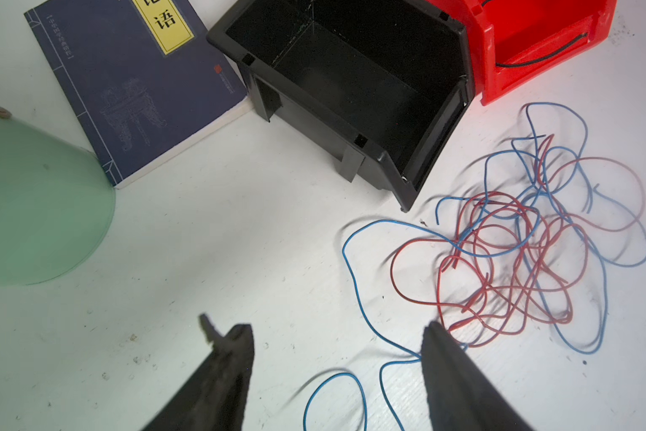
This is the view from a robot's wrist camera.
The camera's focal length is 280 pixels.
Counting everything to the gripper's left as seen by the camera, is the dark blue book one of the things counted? yes
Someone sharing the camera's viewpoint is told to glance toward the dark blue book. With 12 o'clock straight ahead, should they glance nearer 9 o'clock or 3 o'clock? 9 o'clock
